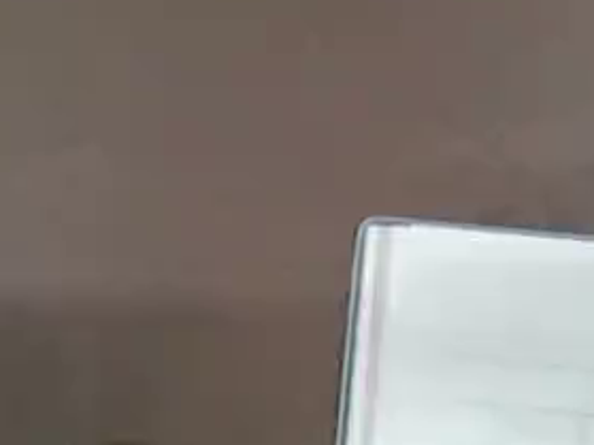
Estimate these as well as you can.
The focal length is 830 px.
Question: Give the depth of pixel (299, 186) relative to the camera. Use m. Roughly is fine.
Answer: roughly 0.16 m

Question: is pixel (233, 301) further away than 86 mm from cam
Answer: yes

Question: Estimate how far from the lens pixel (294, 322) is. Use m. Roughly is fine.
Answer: roughly 0.16 m

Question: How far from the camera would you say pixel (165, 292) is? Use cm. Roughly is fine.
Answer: roughly 16 cm

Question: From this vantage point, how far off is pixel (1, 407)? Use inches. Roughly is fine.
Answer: roughly 7 in

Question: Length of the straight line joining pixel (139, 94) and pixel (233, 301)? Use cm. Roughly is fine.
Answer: roughly 4 cm

